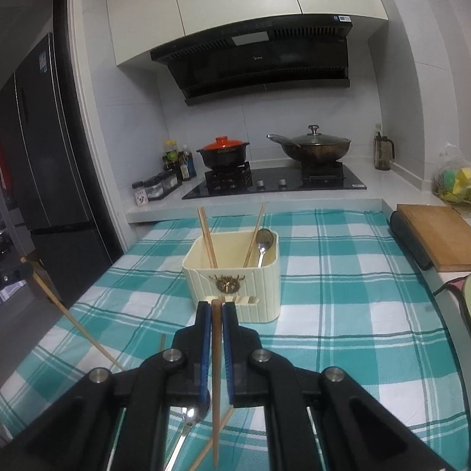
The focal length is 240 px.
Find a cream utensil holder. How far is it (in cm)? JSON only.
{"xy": [252, 288], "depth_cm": 37.0}
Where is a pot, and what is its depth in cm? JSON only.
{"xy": [314, 147], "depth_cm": 78.9}
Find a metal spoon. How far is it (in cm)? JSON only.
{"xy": [265, 238], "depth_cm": 44.5}
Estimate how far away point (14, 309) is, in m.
2.01
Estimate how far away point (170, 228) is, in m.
0.87
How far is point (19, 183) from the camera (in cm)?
111.2
